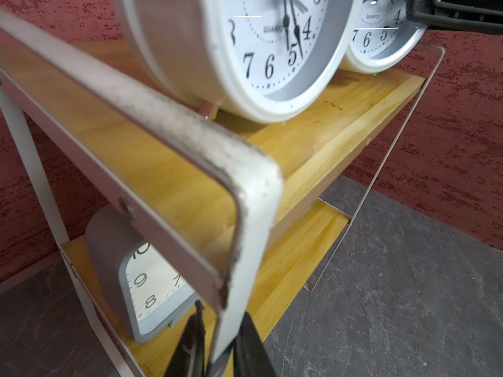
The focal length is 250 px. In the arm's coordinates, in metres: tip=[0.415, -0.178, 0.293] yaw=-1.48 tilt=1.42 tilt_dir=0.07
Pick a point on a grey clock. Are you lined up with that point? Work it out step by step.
Grey clock: at (151, 290)
Spot straight below the gripper: (219, 324)
Gap right in the image ≈ -0.041 m
Gap up in the image ≈ 0.054 m
Image right, in the arm's axes = (cos(yaw), sin(yaw)) = (cos(-1.48), sin(-1.48)) = (0.091, -0.996)
Image up, in the arm's axes = (-sin(yaw), cos(yaw)) = (0.996, 0.091)
Move = gap right × image right + gap up × image up = -0.041 × (0.091, -0.996) + 0.054 × (0.996, 0.091) = (0.050, 0.046) m
Target = tip + move = (0.415, -0.178) + (0.050, 0.046) = (0.465, -0.132) m
Length of the move = √(0.050² + 0.046²) = 0.068 m
Lined up (within 0.02 m)? 0.068 ≥ 0.02, so no
